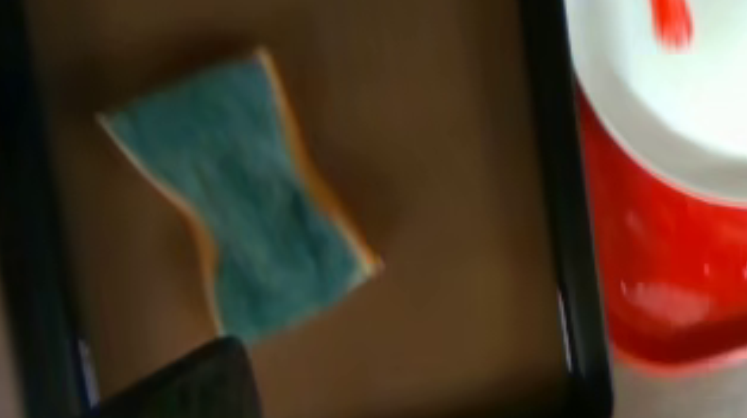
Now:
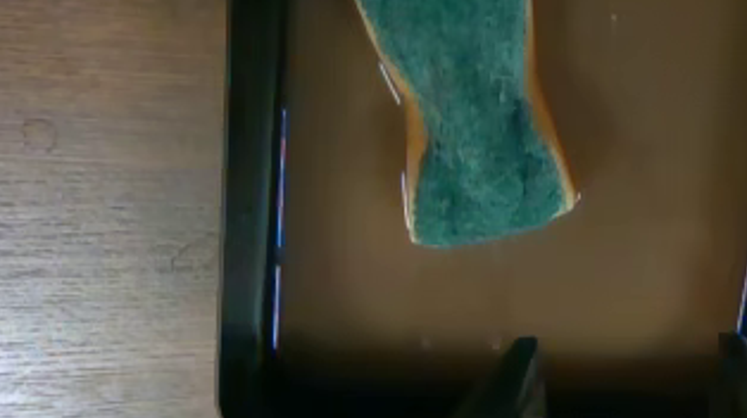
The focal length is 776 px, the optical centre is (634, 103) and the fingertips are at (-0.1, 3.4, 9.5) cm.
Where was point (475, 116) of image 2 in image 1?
[252, 211]
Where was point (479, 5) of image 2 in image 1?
[231, 113]
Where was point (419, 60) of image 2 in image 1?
[185, 174]
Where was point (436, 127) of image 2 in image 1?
[218, 229]
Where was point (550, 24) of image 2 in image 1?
[308, 112]
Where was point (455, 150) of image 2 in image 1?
[241, 246]
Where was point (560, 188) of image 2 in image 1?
[353, 257]
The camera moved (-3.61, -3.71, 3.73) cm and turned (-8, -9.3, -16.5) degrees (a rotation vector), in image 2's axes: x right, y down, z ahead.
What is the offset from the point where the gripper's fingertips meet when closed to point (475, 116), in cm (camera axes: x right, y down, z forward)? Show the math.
Match in image 1: (252, 211)
Lens distortion: small
Corrected for the turn = (252, 211) rotated by (8, 9.3, 16.5) degrees = (398, 12)
Parallax in y = 12 - 116 = -104 px
Pixels from centre = 12 - 103 = -91 px
Depth = (focal length * move down - pixels from centre * move ahead) / parallax = (776 * (-3.71) - (-91) * 3.73) / (-104) = (-2878.96 - (-339.43)) / (-104) = -2539.53 / (-104) = 24.4 cm
Right of the camera = (x - centre x) * depth / focal length = (475 - 634) * 24.4 / 776 = -5.0 cm
Down from the camera = (y - centre y) * depth / focal length = (116 - 103) * 24.4 / 776 = 0.4 cm
Offset = (right, down, depth) - fingertips = (-5.0, 0.4, 24.4) - (-0.1, 3.4, 9.5) = (-4.9, -3.0, 14.9) cm
Between the fingers? no
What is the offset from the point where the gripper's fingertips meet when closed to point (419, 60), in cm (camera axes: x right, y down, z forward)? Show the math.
Match in image 1: (185, 174)
Lens distortion: small
Corrected for the turn = (185, 174) rotated by (8, 9.3, 16.5) degrees = (349, -39)
Parallax in y = -39 - 60 = -99 px
Pixels from centre = -39 - 103 = -142 px
Depth = (focal length * move down - pixels from centre * move ahead) / parallax = (776 * (-3.71) - (-142) * 3.73) / (-99) = (-2878.96 - (-529.66)) / (-99) = -2349.3 / (-99) = 23.7 cm
Right of the camera = (x - centre x) * depth / focal length = (419 - 634) * 23.7 / 776 = -6.6 cm
Down from the camera = (y - centre y) * depth / focal length = (60 - 103) * 23.7 / 776 = -1.3 cm
Offset = (right, down, depth) - fingertips = (-6.6, -1.3, 23.7) - (-0.1, 3.4, 9.5) = (-6.5, -4.7, 14.2) cm
Between the fingers? no
